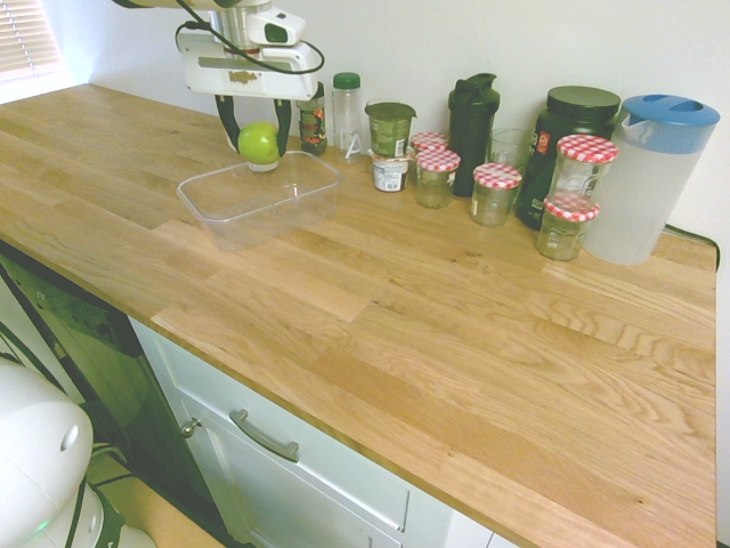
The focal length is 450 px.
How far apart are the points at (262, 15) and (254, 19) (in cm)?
1.6
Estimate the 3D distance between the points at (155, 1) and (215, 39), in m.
0.106
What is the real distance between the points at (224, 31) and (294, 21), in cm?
9.8
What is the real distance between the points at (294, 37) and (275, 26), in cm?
2.8
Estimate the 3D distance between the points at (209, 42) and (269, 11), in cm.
10.0
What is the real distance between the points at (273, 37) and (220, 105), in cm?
15.1
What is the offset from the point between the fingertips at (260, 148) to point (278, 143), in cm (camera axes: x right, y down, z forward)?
3.5, -0.3, -2.4
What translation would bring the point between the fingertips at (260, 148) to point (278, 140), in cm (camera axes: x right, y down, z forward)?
3.6, -0.5, -2.7
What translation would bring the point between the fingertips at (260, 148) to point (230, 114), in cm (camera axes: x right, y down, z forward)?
-3.7, -4.2, -4.3
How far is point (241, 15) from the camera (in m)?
0.586
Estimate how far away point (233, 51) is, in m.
0.627
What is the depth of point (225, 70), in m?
0.658
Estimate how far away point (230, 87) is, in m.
0.673
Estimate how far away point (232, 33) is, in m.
0.600
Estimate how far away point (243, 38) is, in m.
0.603
